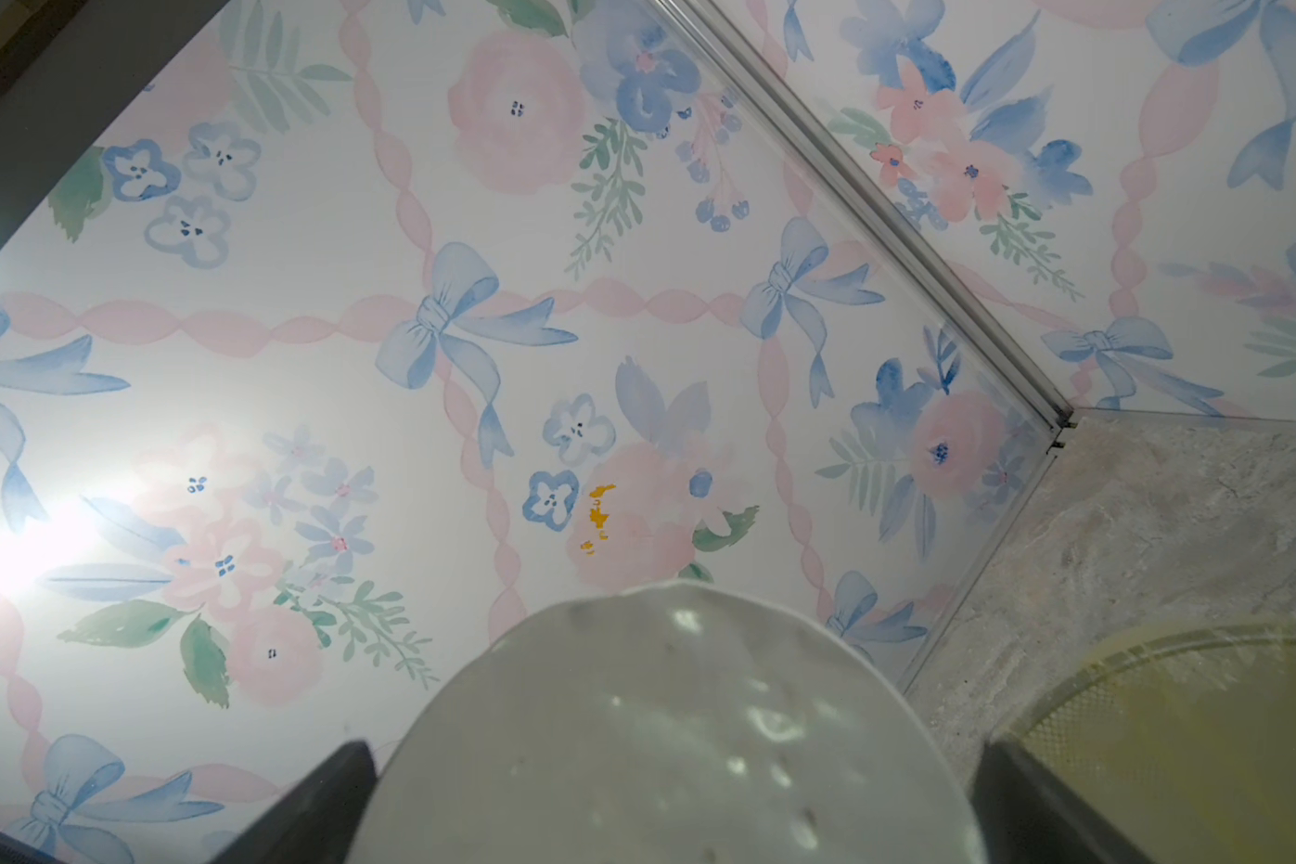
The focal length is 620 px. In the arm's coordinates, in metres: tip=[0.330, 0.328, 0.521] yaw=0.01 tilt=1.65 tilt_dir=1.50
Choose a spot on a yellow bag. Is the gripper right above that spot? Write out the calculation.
Yellow bag: at (1283, 780)
Where the gripper would land: (695, 777)
Error right in the picture ≈ 0.065 m
Error up in the picture ≈ 0.122 m
Picture right, in the arm's axes = (cos(yaw), sin(yaw)) = (cos(0.01), sin(0.01)) = (1.000, 0.010)
Picture up, in the arm's axes = (-sin(yaw), cos(yaw)) = (-0.010, 1.000)
Move = error right × picture right + error up × picture up = 0.065 × (1.000, 0.010) + 0.122 × (-0.010, 1.000) = (0.064, 0.123) m
Target = tip + move = (0.330, 0.328) + (0.064, 0.123) = (0.394, 0.451) m
Length of the move = √(0.064² + 0.123²) = 0.139 m
Lined up (within 0.02 m)? 0.139 ≥ 0.02, so no
